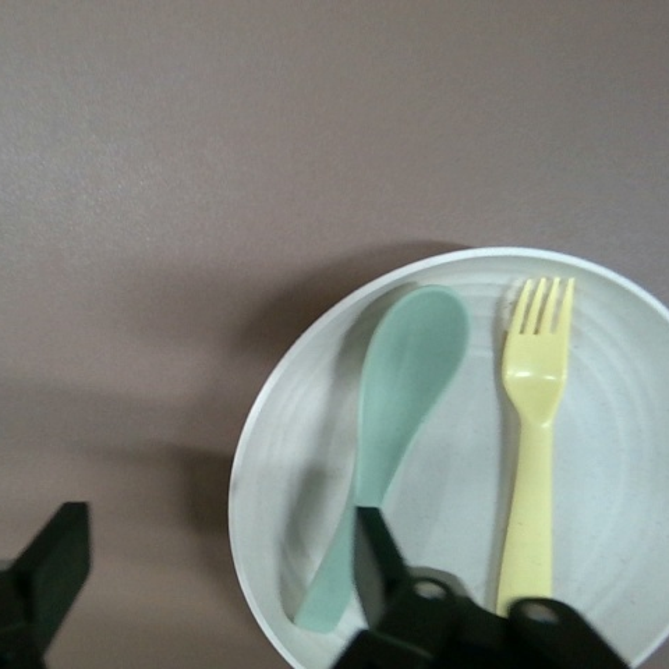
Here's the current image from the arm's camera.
- Alignment check: must the plate @ (626, 459) move left or right in the picture to be in line with the fixed gripper?
A. left
B. right
- A
- left or right: which way does the plate @ (626, 459) go to reach the spoon @ (399, 420)?
A. right
B. left
- B
- The fork @ (533, 445): which way does the spoon @ (399, 420) have to move to get there, right or left?
A. right
B. left
- A
- Would the gripper's fingertips be past the fork @ (533, 445) after a 9cm push forward?
A. Yes
B. No
- A
